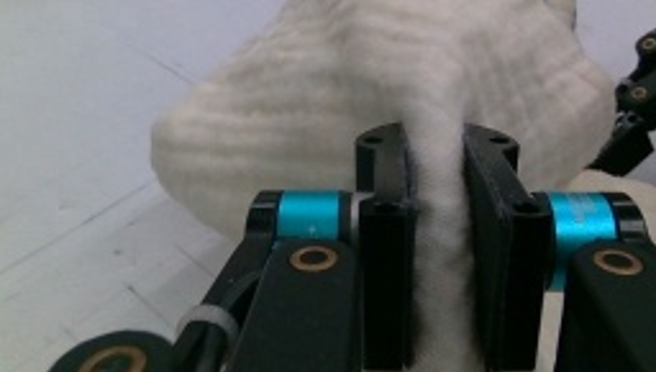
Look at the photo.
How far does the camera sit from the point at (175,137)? Roughly 0.152 m.
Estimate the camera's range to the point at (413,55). Looks like 0.111 m.
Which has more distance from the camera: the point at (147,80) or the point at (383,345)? Probably the point at (147,80).
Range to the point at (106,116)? Depth: 0.238 m.
